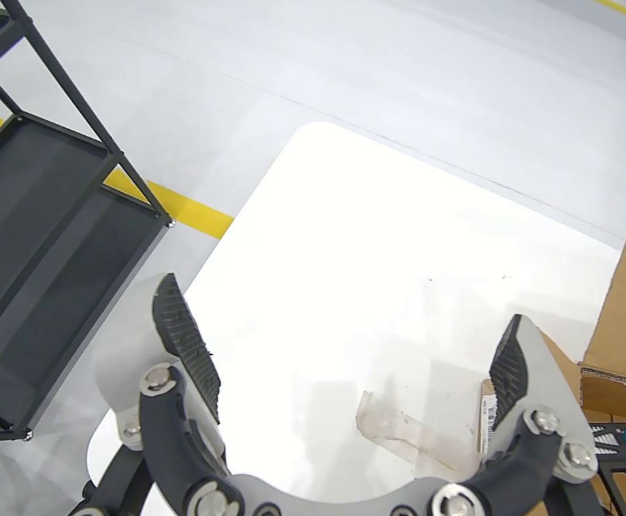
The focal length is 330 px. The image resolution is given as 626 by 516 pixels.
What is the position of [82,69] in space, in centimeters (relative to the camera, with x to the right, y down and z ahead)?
(-102.1, -83.8, 151.5)

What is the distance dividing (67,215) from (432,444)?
0.930 meters

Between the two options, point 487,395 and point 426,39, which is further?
point 426,39

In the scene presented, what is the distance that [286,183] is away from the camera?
20.16 inches

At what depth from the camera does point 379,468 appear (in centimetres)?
34.8

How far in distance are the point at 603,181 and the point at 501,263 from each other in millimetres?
1327

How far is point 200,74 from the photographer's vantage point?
1.507 metres

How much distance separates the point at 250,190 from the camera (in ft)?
4.113

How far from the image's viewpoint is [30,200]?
838mm

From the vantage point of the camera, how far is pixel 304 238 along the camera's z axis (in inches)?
18.63

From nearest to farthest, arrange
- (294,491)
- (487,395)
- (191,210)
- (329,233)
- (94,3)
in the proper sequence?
(294,491), (487,395), (329,233), (191,210), (94,3)

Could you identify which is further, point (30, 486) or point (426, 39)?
point (426, 39)

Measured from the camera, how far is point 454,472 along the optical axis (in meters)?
0.347

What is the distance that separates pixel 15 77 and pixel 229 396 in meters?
1.922

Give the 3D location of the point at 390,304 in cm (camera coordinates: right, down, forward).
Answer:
(10.5, 6.4, 43.5)

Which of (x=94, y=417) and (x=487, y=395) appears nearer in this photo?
(x=487, y=395)

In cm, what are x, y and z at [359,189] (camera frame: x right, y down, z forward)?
(7.2, -10.5, 51.2)

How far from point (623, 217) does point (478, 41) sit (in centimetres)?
111.1

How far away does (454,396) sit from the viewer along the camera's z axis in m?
0.384

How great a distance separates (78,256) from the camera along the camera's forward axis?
3.579 feet

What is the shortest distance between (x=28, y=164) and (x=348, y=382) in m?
1.022

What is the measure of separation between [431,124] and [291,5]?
98.9 centimetres

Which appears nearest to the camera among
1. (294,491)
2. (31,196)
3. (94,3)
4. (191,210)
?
(294,491)
